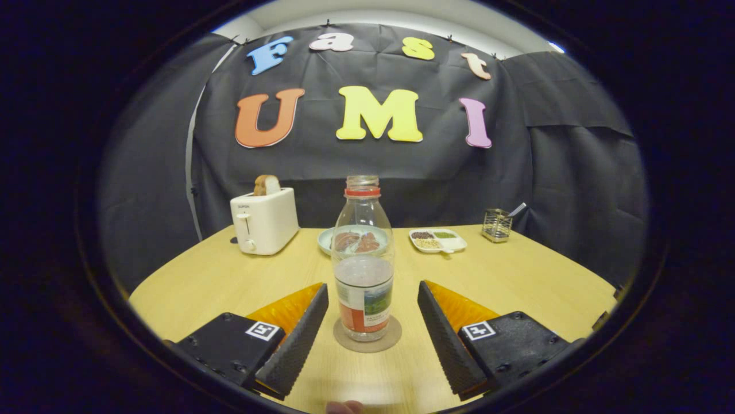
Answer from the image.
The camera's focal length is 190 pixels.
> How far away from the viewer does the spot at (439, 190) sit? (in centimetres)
Roughly 76.0 centimetres
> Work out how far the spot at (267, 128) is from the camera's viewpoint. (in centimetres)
Roughly 68.8 centimetres
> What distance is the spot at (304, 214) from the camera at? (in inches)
Roughly 30.8 inches
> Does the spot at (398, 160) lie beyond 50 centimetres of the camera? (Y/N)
Y
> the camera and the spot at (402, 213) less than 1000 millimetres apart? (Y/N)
Y
